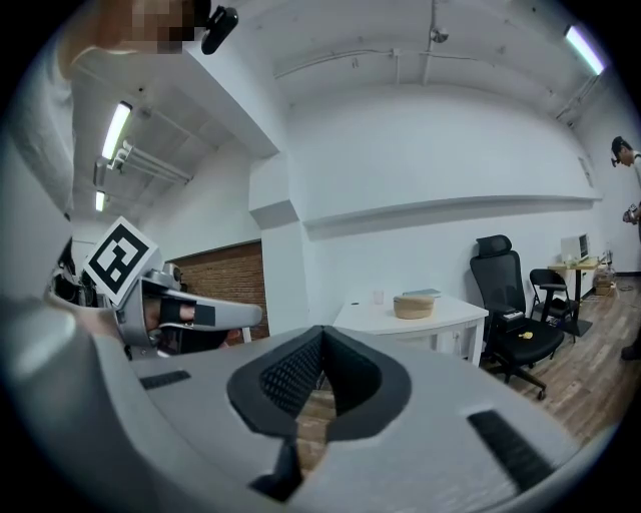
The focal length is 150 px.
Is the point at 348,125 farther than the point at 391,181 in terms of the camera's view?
Yes

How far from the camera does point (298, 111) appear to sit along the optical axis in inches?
57.12

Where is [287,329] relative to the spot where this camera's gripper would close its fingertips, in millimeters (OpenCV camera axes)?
(-283, 609, 1091)

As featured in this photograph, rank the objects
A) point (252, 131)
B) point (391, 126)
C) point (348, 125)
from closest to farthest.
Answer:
point (252, 131) → point (391, 126) → point (348, 125)

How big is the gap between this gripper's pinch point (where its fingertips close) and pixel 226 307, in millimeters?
79

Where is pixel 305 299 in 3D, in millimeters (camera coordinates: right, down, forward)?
(-126, 377, 1175)

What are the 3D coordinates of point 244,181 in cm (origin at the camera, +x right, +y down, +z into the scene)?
(-91.1, -83.3, 158.8)

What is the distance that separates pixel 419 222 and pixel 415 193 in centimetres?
25.9

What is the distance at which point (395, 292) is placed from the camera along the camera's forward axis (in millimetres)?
1164

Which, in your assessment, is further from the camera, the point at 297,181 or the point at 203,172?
the point at 203,172

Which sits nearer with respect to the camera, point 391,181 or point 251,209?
point 391,181

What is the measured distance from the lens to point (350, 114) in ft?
4.133

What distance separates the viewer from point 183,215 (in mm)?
1958

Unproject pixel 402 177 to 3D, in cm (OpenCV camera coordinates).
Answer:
(65.4, -60.4, 107.5)

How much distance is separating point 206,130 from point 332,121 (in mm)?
1975

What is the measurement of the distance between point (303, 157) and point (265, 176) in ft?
1.391

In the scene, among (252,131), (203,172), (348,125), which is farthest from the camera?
(203,172)

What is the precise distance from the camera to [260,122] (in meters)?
0.977

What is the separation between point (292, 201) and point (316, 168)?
420 mm

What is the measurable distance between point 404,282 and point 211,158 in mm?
3136

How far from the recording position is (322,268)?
1.358 m

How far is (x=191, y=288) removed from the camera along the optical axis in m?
1.927

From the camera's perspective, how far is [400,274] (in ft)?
3.826

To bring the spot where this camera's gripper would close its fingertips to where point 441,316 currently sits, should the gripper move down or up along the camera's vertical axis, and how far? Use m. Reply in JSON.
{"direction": "down", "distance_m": 0.272}

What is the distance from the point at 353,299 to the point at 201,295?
2.128 m

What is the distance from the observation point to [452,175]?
954 mm

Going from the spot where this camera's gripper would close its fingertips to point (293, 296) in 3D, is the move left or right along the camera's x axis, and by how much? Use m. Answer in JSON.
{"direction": "left", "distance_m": 0.222}
